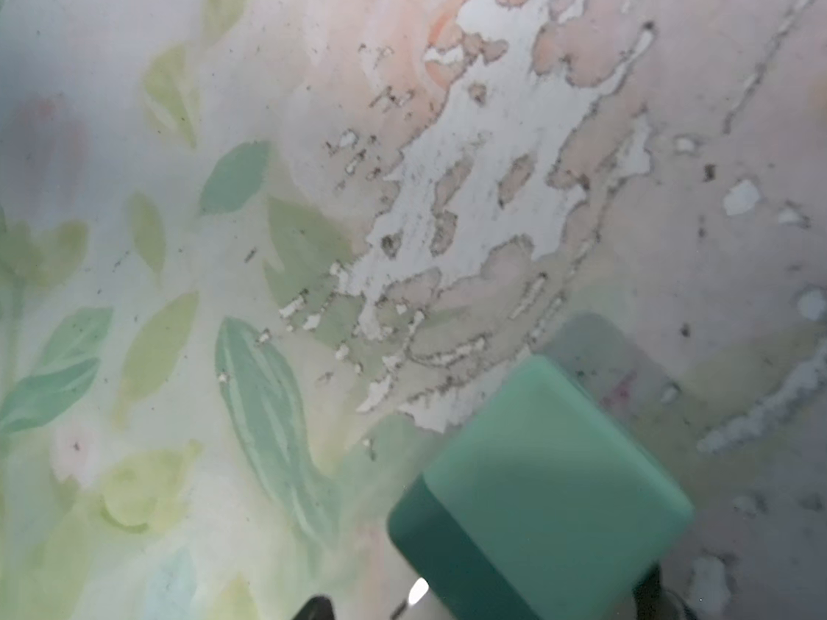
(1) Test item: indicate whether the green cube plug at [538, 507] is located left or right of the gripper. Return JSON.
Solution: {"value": "right"}
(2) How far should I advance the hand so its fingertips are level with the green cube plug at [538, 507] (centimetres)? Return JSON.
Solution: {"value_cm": 0.6}
